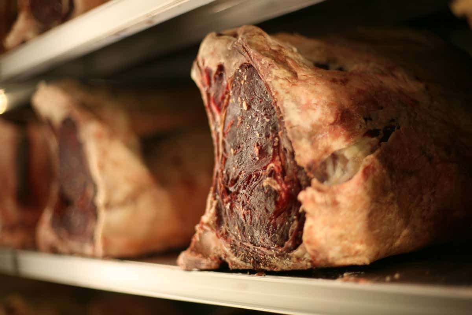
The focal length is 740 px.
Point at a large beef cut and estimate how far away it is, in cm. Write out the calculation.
Location: (122, 170)
Edge pixels: (84, 85), (156, 250)
Size in the image = sqrt((156 - 84)**2 + (250 - 85)**2) = 180 px
True size ~ 23.0 cm
Distance = focal length * true size / size in the image = 740 * 23.0 / 180 = 94.6 cm
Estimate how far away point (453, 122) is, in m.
0.686
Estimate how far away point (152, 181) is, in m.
0.952
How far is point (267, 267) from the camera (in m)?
0.672
